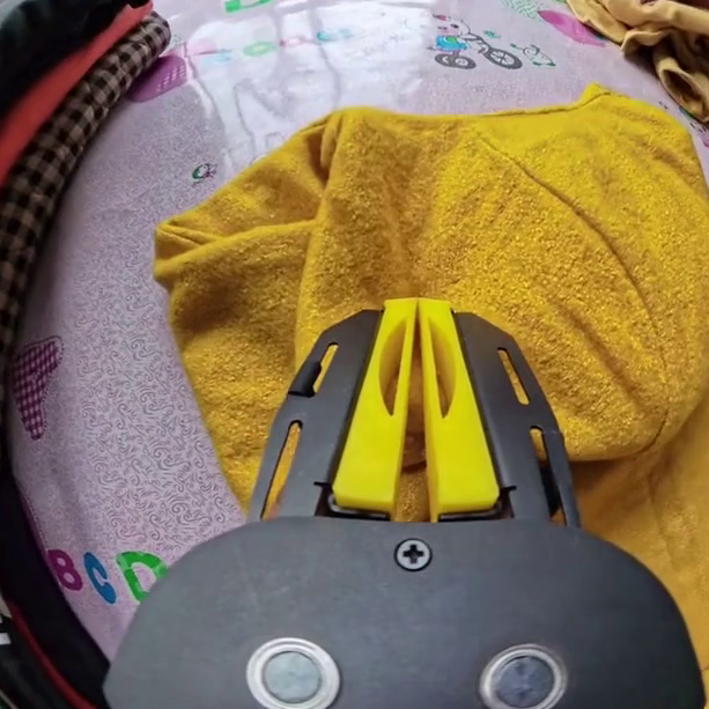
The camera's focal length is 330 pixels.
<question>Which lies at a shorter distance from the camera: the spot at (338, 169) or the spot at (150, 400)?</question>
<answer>spot at (338, 169)</answer>
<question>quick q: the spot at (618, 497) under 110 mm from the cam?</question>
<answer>no</answer>
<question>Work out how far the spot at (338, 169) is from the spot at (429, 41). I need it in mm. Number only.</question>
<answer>323</answer>
